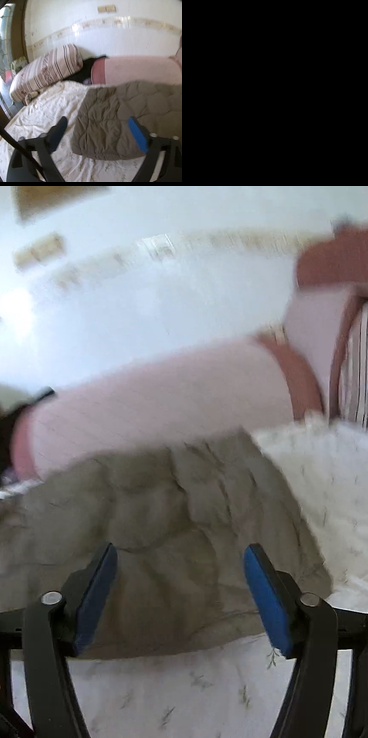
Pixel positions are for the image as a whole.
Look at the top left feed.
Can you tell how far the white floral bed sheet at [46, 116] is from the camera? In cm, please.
40.0 cm
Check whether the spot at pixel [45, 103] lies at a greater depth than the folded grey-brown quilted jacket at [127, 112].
yes
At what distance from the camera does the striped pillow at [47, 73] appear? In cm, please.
56.0 cm
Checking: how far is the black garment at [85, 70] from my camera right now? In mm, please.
656 mm
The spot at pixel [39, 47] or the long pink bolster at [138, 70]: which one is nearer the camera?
the long pink bolster at [138, 70]
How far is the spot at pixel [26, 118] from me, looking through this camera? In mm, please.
400 mm
